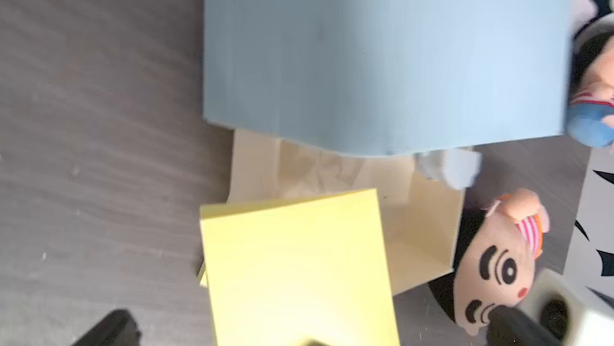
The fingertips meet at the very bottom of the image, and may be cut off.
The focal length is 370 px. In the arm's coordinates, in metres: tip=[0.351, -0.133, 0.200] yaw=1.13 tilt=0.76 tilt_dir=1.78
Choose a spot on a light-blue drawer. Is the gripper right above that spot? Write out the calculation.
Light-blue drawer: pixel (387, 0)
Where the gripper would land: (210, 255)
Gap right in the picture: about 0.044 m
Gap up in the picture: about 0.087 m
Picture right, in the arm's axes = (cos(yaw), sin(yaw)) = (cos(1.13), sin(1.13)) = (0.427, 0.904)
Picture up, in the arm's axes = (-sin(yaw), cos(yaw)) = (-0.904, 0.427)
Move = gap right * picture right + gap up * picture up = 0.044 * (0.427, 0.904) + 0.087 * (-0.904, 0.427) = (-0.060, 0.077) m
Target = tip + move = (0.351, -0.133) + (-0.060, 0.077) = (0.291, -0.056) m
Distance to move = sqrt((-0.060)^2 + 0.077^2) = 0.098 m
Lined up (within 0.02 m)? 0.098 >= 0.02, so no
